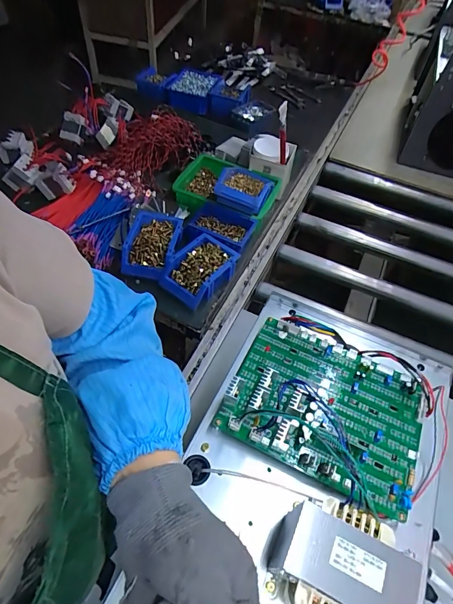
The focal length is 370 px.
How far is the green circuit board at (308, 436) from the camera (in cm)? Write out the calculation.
Edge pixels: (232, 377), (414, 475)
Actual span: about 23.5 cm
Span in the image = sqrt((414 - 232)^2 + (475 - 377)^2) = 207 px
Distance = focal length * actual span / span in the image = 370 * 23.5 / 207 = 42.0 cm
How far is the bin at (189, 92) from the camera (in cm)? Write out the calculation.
Edge pixels: (166, 88), (208, 101)
Actual span: about 15.4 cm
Span in the image = sqrt((208 - 166)^2 + (101 - 88)^2) = 44 px
Distance = focal length * actual span / span in the image = 370 * 15.4 / 44 = 129.5 cm
